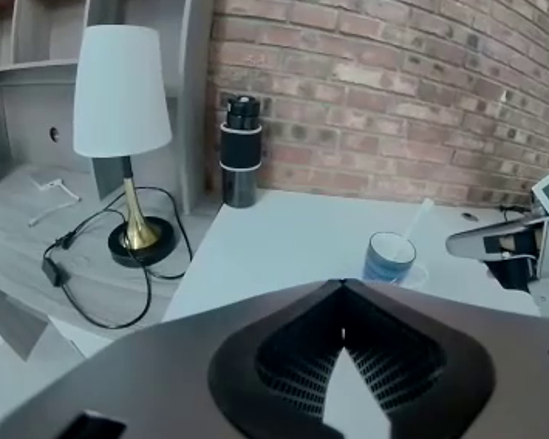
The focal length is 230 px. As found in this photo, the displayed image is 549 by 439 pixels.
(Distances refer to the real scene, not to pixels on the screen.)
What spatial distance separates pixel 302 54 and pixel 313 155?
0.255 metres

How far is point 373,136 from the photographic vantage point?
54.4 centimetres

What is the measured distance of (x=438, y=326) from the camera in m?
0.057

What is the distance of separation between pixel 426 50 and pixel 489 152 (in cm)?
40.1

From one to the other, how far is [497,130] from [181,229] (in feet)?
3.000

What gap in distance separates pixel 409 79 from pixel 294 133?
330 mm

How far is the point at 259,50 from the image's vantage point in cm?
46.3

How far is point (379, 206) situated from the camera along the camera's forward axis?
2.035 ft

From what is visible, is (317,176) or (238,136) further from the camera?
(317,176)

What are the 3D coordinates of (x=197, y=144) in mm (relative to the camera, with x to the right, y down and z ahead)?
(-187, -169, 544)

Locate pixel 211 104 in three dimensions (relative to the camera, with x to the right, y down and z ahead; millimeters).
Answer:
(-169, -276, 549)

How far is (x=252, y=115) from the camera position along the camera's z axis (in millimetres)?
461

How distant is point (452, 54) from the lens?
38.4cm

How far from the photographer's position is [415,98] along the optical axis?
468 millimetres

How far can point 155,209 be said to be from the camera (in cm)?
57.5

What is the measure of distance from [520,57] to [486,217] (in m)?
0.539

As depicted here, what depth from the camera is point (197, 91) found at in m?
0.473

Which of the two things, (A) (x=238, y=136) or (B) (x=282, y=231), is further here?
(B) (x=282, y=231)

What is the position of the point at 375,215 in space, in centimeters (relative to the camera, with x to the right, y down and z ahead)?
(26.2, -0.4, 58.4)

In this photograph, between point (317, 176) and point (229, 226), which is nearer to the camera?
point (229, 226)

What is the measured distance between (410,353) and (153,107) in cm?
39.9
